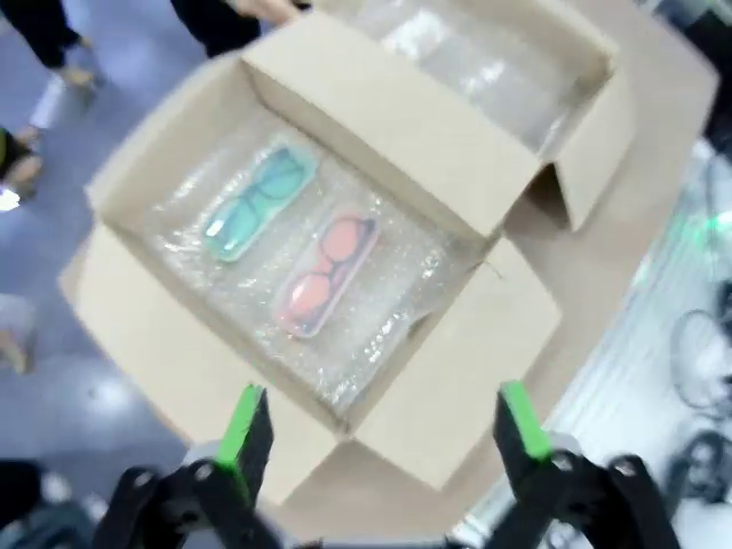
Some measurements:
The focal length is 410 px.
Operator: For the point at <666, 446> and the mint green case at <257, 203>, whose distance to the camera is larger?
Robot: point at <666, 446>
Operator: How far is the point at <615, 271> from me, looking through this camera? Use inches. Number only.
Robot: 19.8
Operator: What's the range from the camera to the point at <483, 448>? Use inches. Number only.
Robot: 17.6
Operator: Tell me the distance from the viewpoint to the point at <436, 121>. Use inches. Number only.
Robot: 16.9
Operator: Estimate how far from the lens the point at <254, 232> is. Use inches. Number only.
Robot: 18.5
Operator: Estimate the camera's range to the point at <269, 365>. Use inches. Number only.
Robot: 16.5
